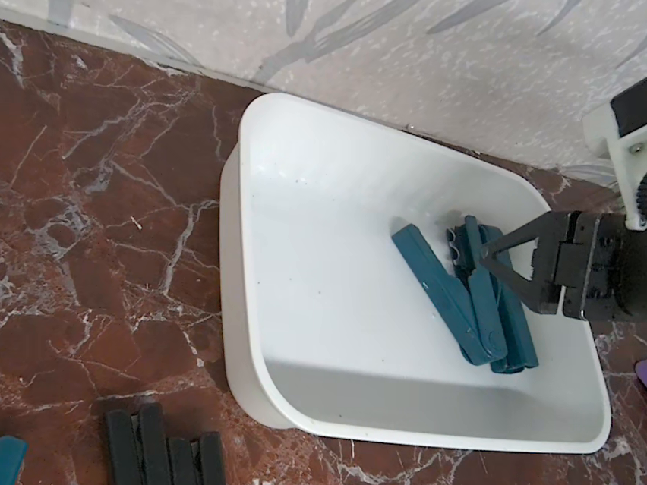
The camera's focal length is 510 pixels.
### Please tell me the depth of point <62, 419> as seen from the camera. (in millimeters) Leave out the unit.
285

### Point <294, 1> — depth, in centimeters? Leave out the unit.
48.9

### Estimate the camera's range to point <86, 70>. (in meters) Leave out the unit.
0.406

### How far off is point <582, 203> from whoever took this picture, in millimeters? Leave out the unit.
805

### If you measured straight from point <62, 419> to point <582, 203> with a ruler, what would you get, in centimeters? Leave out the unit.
72.8

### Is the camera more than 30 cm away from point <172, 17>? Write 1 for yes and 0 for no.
1

